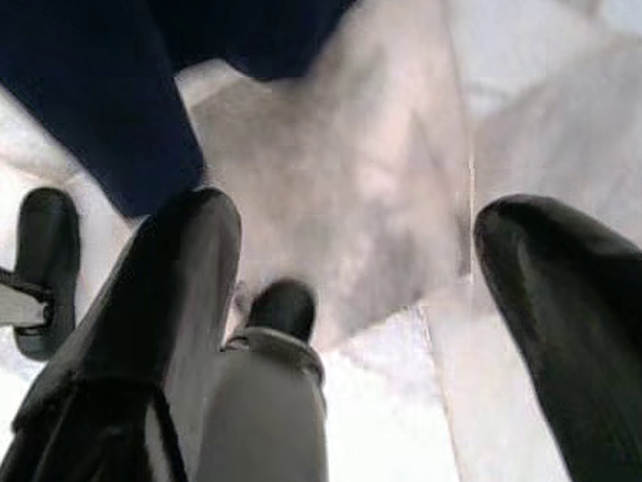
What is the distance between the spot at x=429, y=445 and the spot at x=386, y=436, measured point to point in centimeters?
4.6 cm
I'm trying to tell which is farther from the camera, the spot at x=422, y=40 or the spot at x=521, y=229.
The spot at x=422, y=40
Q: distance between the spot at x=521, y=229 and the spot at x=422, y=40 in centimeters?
59.6 cm
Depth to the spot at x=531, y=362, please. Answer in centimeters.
8.8 cm
